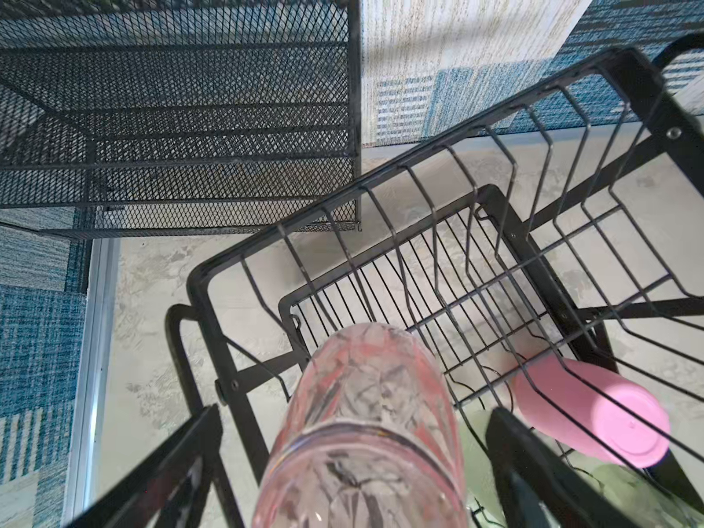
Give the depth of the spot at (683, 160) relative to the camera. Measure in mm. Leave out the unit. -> 162
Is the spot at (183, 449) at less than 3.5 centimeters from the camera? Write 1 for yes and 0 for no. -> 0
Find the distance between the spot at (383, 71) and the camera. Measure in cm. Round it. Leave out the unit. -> 32
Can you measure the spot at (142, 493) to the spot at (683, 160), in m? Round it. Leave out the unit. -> 0.27
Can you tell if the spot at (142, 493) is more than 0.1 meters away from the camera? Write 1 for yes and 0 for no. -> 0
